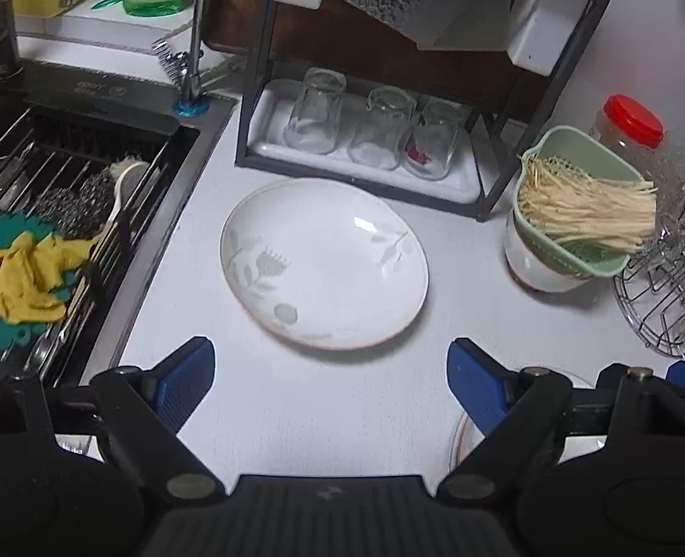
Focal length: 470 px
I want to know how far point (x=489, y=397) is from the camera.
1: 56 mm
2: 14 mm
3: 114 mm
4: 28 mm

3

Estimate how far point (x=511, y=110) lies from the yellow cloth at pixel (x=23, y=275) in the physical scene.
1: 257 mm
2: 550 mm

2

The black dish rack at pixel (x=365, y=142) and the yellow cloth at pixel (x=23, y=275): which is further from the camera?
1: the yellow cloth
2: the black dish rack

2

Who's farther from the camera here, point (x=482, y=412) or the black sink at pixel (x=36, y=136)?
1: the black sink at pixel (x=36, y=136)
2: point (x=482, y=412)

1

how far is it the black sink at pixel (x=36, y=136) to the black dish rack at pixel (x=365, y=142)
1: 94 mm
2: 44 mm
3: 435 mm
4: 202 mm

3

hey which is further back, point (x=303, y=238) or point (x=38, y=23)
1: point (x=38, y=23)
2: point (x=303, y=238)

1

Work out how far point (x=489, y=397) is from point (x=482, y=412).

7 mm.

